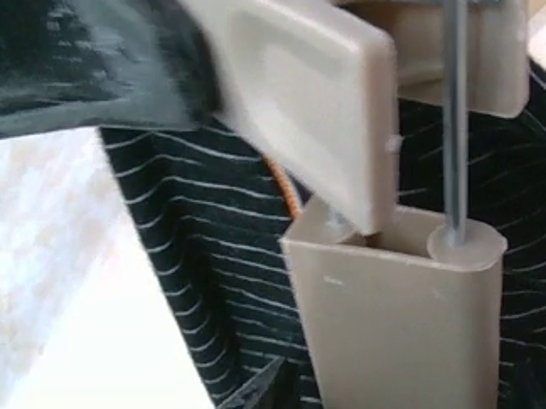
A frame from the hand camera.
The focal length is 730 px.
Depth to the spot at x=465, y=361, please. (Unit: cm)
From where the picture was taken, the spot at x=465, y=361 is about 10.0 centimeters away.
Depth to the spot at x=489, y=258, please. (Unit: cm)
From where the picture was taken, the spot at x=489, y=258 is about 9.2 centimeters away.
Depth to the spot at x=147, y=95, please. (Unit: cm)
From where the picture was taken, the spot at x=147, y=95 is about 9.1 centimeters away.
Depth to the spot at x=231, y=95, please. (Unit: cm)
From where the picture was taken, the spot at x=231, y=95 is about 8.7 centimeters away.
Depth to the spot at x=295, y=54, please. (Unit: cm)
From where the picture was taken, the spot at x=295, y=54 is about 7.6 centimeters away.
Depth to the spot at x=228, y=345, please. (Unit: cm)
From where the picture was taken, the spot at x=228, y=345 is about 15.2 centimeters away.
